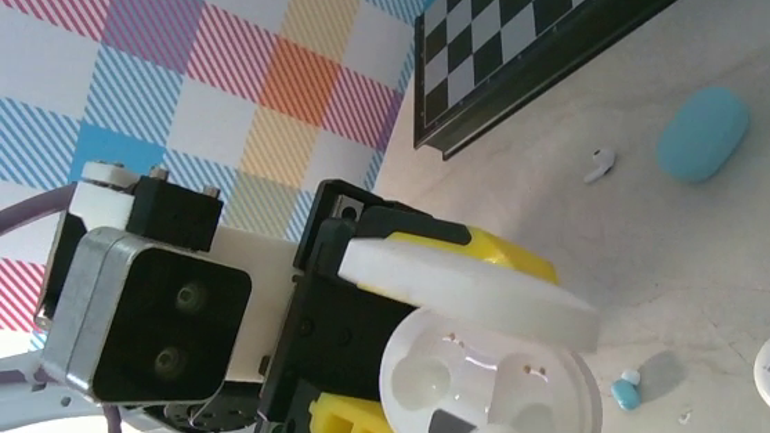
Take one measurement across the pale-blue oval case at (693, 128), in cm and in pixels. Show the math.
True size ≈ 4.5 cm
Edges: (674, 113), (729, 157)
Size in the image = √((729 - 674)² + (157 - 113)²) = 70 px
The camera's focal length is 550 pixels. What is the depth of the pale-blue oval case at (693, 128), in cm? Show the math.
Depth = focal length × true size / size in the image = 550 × 4.5 / 70 = 35.4 cm
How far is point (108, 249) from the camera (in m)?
0.13
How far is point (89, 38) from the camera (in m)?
0.58
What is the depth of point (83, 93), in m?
0.59
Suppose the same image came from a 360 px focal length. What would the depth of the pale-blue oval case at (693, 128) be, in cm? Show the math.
Depth = focal length × true size / size in the image = 360 × 4.5 / 70 = 23.1 cm
